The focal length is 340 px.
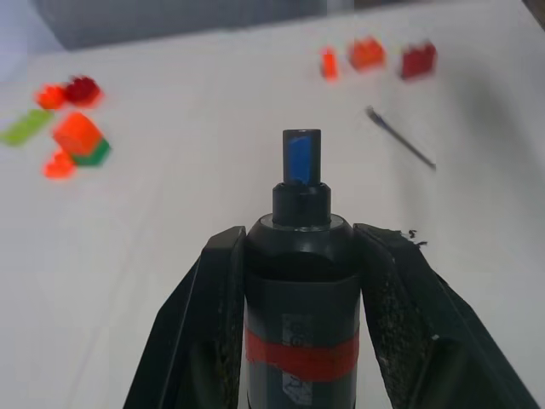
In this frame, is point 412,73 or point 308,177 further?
point 412,73

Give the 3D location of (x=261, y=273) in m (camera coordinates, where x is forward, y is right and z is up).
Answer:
(0.088, -0.003, -0.018)

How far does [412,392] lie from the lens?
64mm

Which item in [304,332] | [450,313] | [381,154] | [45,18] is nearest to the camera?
[450,313]

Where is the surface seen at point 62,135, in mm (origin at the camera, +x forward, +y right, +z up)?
(356, -225, 76)

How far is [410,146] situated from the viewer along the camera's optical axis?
302 mm

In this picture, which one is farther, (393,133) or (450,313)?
(393,133)

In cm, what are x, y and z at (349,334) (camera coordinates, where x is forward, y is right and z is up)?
(9.0, 2.1, -3.5)

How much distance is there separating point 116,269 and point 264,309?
235mm

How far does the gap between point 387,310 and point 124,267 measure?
25.8 cm

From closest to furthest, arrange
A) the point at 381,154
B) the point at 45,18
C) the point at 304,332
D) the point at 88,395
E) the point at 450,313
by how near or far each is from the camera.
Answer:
the point at 450,313 < the point at 304,332 < the point at 88,395 < the point at 381,154 < the point at 45,18

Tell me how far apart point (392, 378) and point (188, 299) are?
0.05m

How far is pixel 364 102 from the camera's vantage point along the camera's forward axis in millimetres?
355

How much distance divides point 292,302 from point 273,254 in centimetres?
1.3

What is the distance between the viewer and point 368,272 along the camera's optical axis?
3.41 inches

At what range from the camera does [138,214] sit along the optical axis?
32.0cm

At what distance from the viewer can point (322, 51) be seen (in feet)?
1.43

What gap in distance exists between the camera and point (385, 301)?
0.245 feet

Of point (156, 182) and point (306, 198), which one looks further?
point (156, 182)

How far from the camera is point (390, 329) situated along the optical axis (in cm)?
7.2

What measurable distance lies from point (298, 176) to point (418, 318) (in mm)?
43

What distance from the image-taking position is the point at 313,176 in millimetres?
88

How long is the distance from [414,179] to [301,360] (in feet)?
0.75
